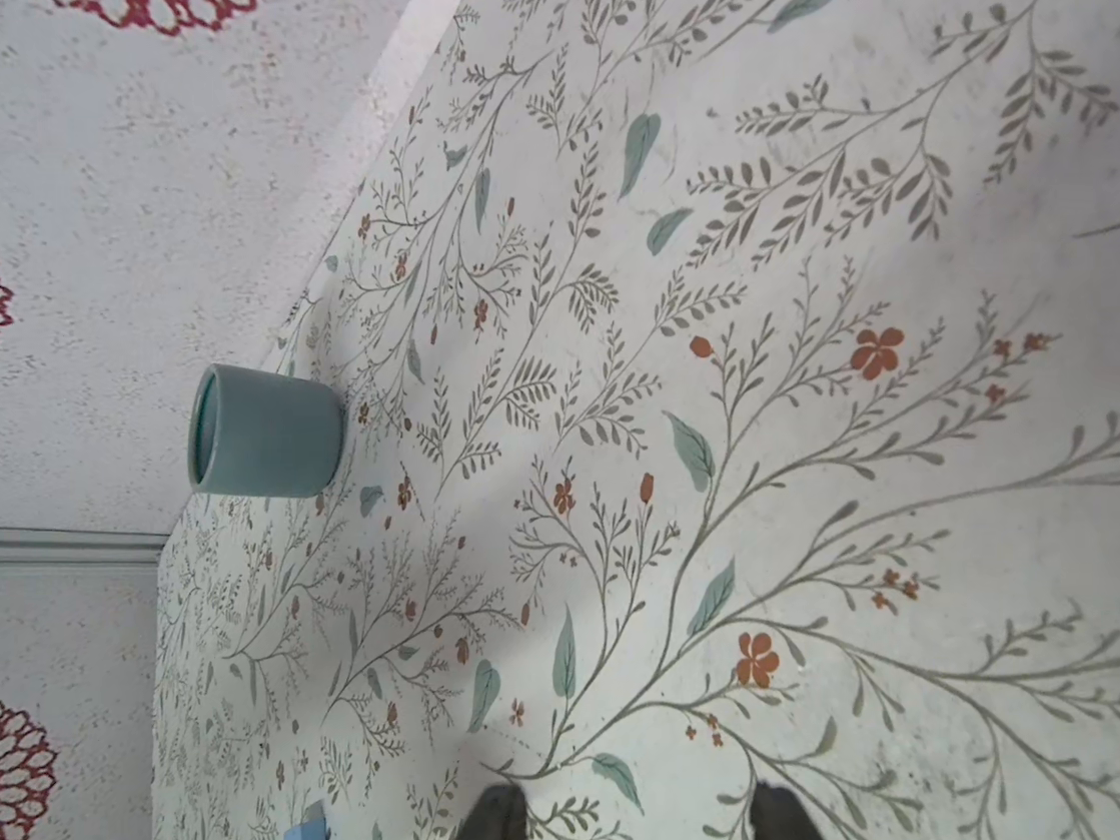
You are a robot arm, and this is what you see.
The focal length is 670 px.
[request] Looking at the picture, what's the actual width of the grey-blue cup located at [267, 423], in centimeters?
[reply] 7.2cm
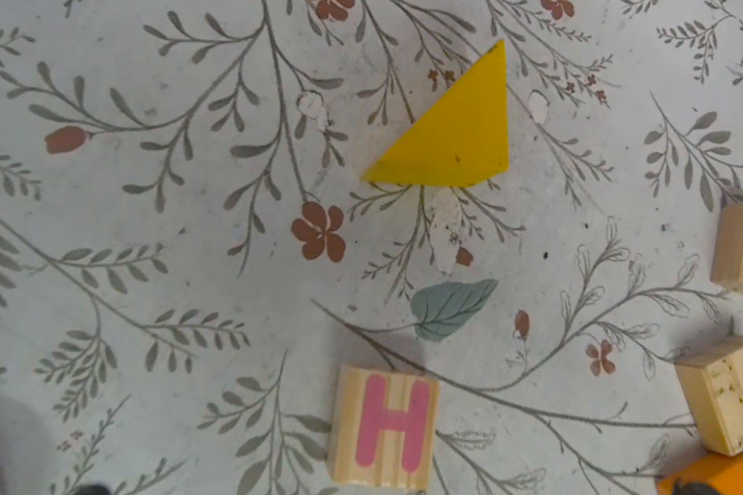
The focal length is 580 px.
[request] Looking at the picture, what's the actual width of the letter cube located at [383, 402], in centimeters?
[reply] 3.1cm
